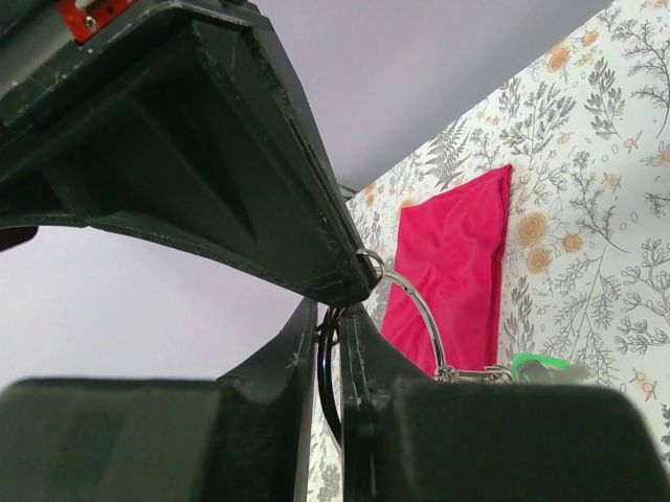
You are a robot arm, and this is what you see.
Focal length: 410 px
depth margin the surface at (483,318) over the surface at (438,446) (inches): 16.5
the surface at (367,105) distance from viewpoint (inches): 28.0
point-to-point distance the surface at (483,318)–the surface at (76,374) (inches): 23.0
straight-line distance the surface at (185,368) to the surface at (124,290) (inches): 6.6
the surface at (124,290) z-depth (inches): 26.5
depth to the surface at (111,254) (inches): 26.6
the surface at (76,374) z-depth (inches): 23.8
